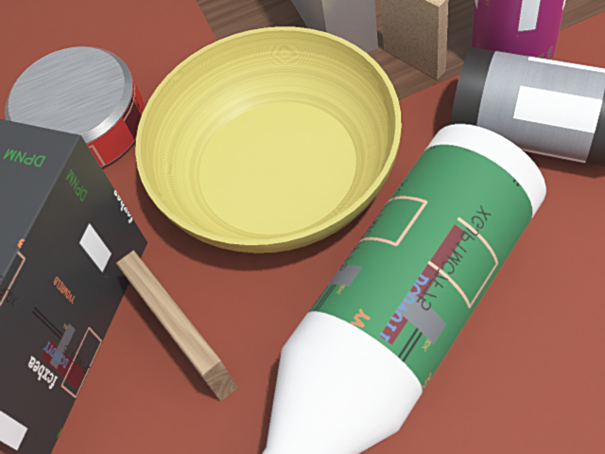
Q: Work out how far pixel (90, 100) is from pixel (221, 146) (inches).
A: 3 in
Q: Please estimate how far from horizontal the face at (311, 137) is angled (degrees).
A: 0 degrees
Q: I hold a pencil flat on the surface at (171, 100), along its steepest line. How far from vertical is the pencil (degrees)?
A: 20 degrees
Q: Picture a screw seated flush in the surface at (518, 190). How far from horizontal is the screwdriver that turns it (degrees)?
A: 42 degrees
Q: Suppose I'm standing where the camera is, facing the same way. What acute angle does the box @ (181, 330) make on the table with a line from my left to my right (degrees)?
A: 52 degrees
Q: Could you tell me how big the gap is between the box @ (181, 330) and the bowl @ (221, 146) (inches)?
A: 1 in
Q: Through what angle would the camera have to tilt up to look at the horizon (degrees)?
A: 59 degrees
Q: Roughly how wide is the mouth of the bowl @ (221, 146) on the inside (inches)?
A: 6 in
